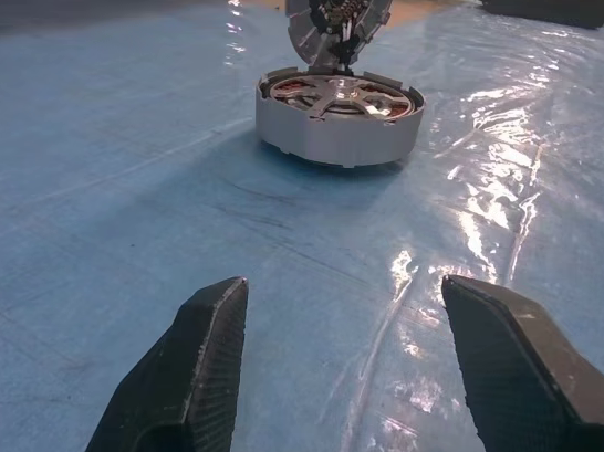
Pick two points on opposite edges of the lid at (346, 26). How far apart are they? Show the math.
Real size ≈ 5.1 cm
Edges: (289, 26), (378, 26)
Apparent size = 378 - 289 = 89 px
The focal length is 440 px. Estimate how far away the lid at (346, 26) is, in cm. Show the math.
Distance from the camera = focal length · real size / apparent size = 440 · 5.1 / 89 = 25.2 cm
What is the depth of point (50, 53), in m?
0.35
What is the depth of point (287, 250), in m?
0.17
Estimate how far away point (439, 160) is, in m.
0.25
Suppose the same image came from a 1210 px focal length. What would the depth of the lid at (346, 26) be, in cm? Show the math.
Distance from the camera = focal length · real size / apparent size = 1210 · 5.1 / 89 = 69.3 cm
